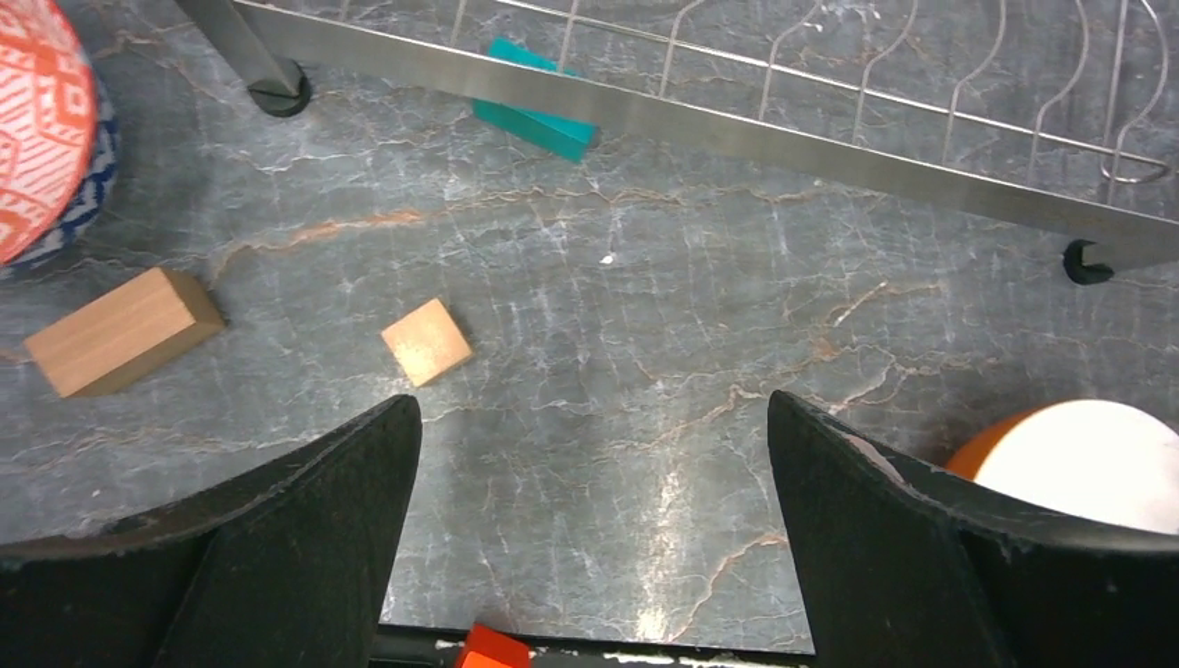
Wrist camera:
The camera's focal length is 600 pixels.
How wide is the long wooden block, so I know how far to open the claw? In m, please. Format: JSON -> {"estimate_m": 0.031}
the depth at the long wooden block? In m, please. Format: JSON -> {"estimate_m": 0.209}
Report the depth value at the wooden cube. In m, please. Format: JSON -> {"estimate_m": 0.223}
